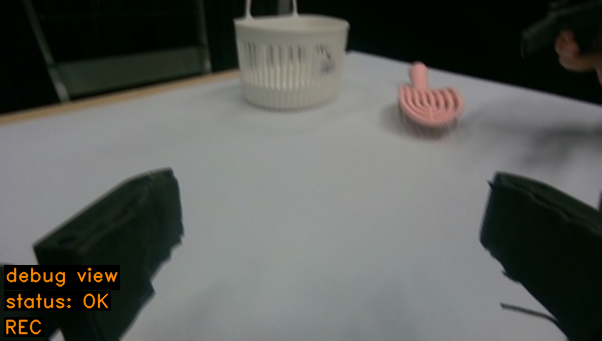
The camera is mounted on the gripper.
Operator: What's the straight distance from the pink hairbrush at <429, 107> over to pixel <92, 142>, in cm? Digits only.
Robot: 37.6
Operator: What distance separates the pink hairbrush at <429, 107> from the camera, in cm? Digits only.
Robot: 36.4
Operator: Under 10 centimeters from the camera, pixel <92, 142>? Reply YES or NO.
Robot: NO
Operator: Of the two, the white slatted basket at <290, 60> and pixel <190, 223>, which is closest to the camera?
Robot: pixel <190, 223>
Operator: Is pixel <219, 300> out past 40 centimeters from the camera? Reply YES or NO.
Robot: NO
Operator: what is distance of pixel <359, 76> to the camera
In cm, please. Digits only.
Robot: 57.0
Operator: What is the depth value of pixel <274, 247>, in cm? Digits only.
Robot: 20.9
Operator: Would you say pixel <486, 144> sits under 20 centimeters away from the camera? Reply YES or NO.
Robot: NO
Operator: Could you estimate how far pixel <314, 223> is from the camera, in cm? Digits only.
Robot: 23.1
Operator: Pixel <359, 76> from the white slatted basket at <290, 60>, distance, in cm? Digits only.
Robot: 23.7
